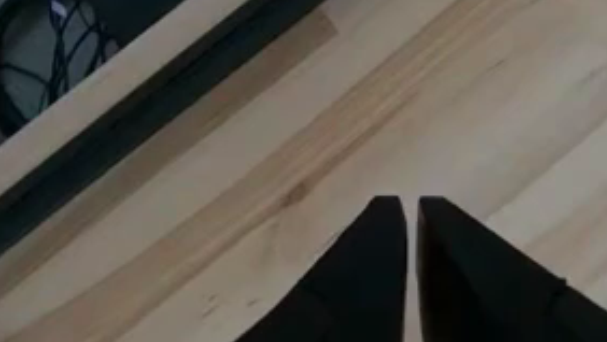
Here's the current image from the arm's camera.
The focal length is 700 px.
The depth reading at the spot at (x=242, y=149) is 34cm.
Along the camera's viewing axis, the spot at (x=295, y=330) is 7cm out.
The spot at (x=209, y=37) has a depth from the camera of 33cm.
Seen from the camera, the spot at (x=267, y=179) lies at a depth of 34cm.
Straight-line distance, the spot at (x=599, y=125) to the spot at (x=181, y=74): 20cm.
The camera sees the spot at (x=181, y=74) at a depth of 33cm.
